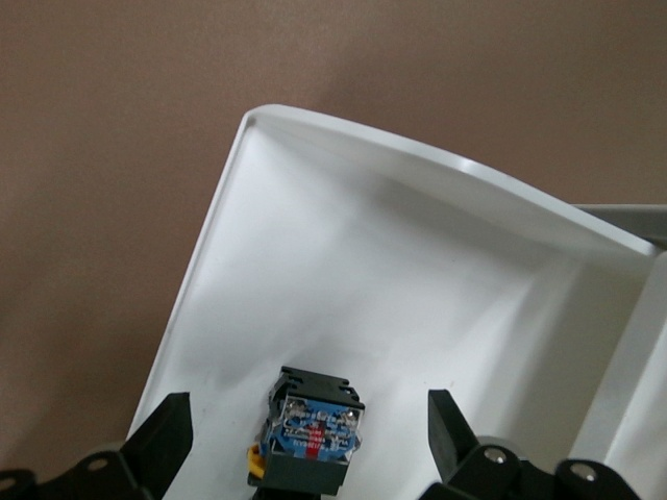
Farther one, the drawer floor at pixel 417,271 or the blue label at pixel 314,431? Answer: the drawer floor
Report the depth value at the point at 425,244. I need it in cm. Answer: 18.6 cm
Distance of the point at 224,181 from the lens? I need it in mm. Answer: 162 mm
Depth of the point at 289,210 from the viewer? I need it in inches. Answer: 6.7 in
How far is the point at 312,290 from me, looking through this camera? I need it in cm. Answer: 17.9 cm
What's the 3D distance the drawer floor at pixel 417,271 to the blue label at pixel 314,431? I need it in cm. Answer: 8.4 cm
